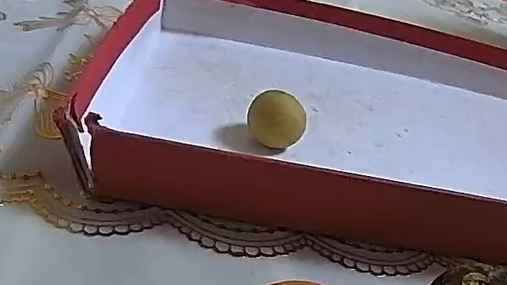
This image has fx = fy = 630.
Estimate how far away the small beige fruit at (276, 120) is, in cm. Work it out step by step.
True size ≈ 2.7 cm
Edge pixels: (248, 106), (303, 134)
Size in the image = sqrt((303 - 248)^2 + (134 - 106)^2) = 62 px
Distance = focal length * true size / size in the image = 630 * 2.7 / 62 = 27.4 cm
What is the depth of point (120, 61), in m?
0.29
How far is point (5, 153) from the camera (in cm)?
23.7
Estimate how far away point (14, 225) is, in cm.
20.7
